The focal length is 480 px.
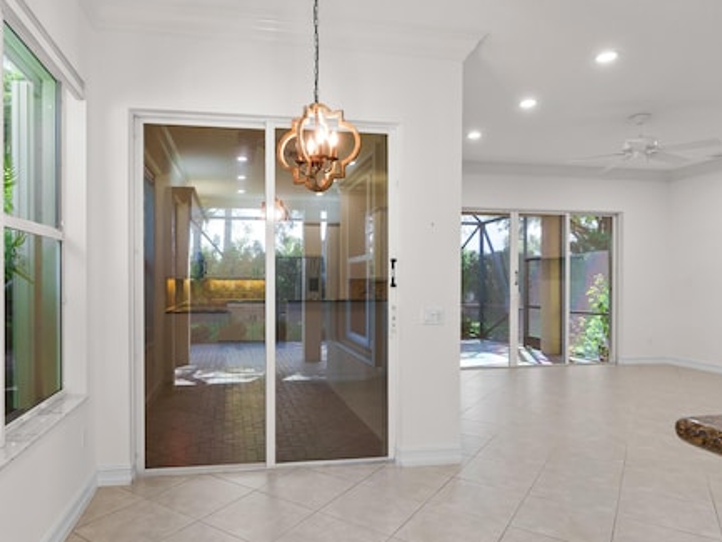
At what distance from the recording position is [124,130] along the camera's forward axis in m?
2.88

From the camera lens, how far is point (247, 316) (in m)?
3.15

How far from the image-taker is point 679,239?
25.2ft

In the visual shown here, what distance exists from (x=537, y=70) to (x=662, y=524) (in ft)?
10.9

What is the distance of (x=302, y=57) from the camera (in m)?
3.17

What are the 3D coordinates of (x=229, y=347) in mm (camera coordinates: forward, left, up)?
(3119, 895, -518)

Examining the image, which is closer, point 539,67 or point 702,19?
point 702,19

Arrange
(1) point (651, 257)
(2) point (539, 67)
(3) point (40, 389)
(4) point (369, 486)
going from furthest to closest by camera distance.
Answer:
1. (1) point (651, 257)
2. (2) point (539, 67)
3. (4) point (369, 486)
4. (3) point (40, 389)

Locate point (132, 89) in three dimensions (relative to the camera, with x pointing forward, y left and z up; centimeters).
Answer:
(290, 144, 114)

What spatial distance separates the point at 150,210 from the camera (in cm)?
304

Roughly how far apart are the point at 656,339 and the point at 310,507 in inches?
276

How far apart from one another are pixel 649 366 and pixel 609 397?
2.56 metres

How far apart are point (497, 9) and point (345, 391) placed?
2.70 meters

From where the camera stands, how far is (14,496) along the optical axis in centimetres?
172

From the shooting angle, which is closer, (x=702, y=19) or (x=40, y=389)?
(x=40, y=389)

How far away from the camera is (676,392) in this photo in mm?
5794

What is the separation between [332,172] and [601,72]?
2.90m

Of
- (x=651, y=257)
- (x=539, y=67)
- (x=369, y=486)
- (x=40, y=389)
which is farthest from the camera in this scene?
(x=651, y=257)

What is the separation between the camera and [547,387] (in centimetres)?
598

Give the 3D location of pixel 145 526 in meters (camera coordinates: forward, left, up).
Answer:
(2.33, 1.12, -1.32)

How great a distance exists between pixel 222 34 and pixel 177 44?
0.29 metres

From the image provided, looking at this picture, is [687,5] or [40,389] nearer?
[40,389]

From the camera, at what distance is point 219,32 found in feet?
9.93
